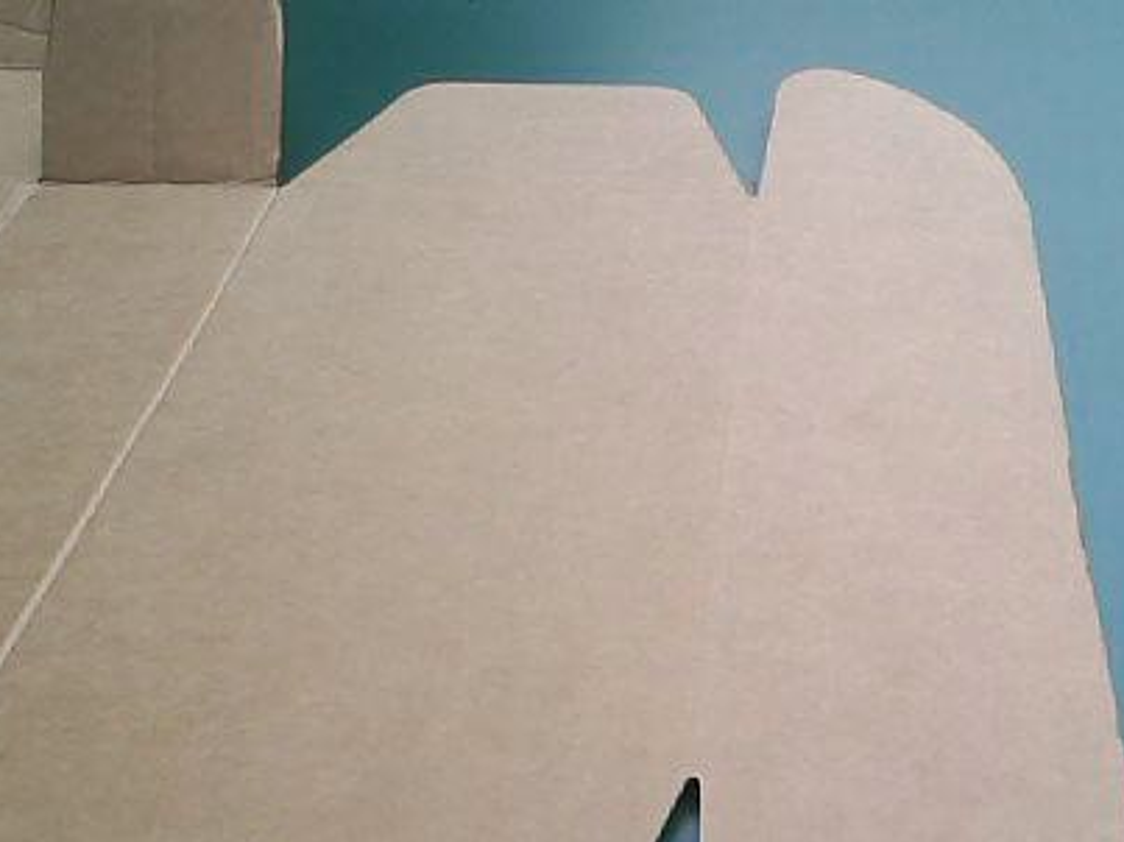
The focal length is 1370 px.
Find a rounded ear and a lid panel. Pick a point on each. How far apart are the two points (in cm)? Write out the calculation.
Rounded ear: at (930, 556), depth ≈ 35.4 cm
Lid panel: at (450, 556), depth ≈ 35.3 cm
Difference across the image ≈ 12.3 cm
Depth difference = 35.4 − 35.3 = 0.1 cm
Straight-line distance = √(difference across the image² + depth difference²) = √(12.3² + 0.1²) = 12.3 cm
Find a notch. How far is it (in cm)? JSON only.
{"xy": [687, 804], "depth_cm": 30.7}
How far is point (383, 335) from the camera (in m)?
0.416
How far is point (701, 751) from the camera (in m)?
0.311
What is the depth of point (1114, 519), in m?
0.381
